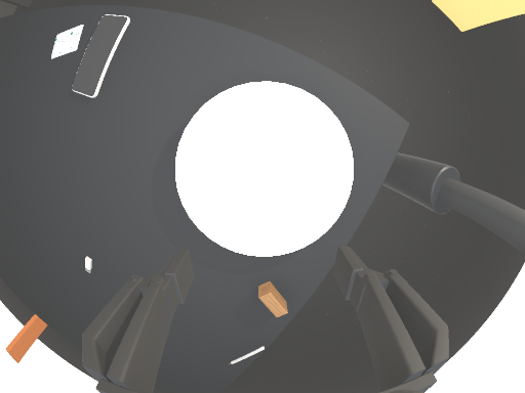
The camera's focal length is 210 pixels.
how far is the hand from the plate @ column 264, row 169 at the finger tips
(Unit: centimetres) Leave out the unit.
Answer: 16.2
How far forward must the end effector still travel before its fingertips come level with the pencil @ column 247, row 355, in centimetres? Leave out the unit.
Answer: 15.7
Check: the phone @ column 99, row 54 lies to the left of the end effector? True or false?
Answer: true
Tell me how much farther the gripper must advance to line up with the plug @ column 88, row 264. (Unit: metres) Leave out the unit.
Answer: 0.148
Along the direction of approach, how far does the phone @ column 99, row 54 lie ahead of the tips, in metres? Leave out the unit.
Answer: 0.149
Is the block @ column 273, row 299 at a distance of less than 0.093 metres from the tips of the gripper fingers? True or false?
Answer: false
